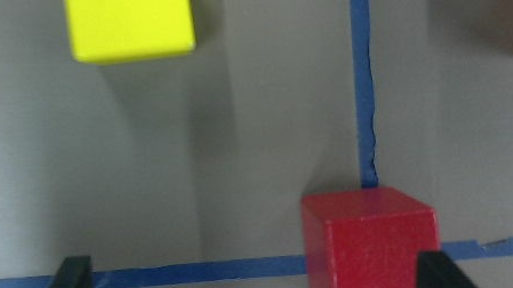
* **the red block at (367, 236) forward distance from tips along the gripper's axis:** 62 millimetres
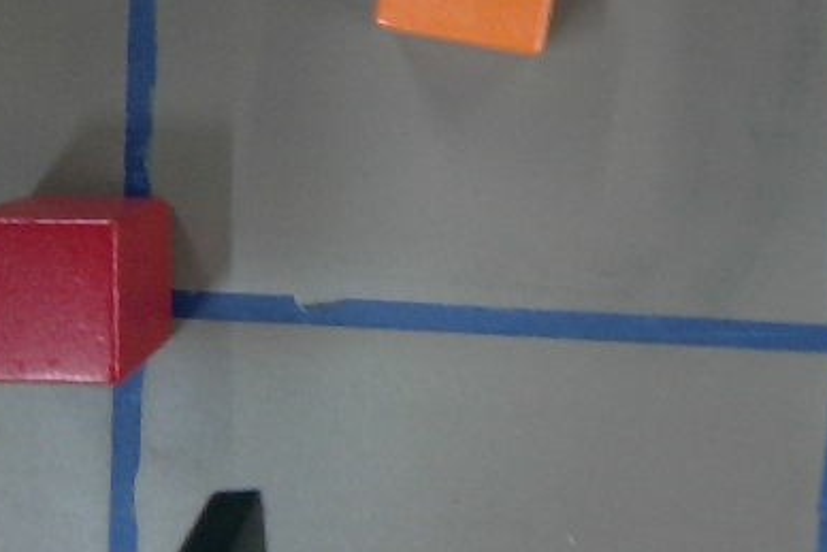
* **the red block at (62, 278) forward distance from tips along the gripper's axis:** 128 millimetres
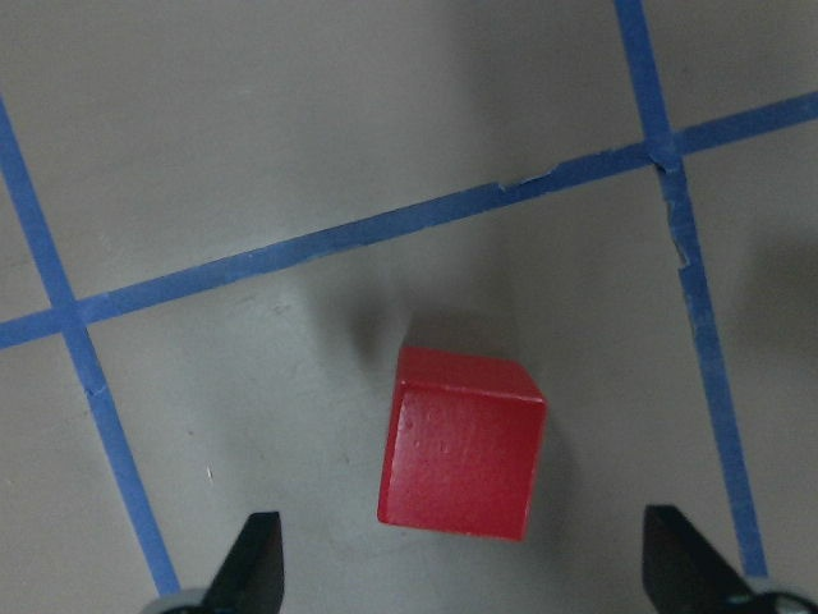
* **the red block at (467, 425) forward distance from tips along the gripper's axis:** 28 millimetres
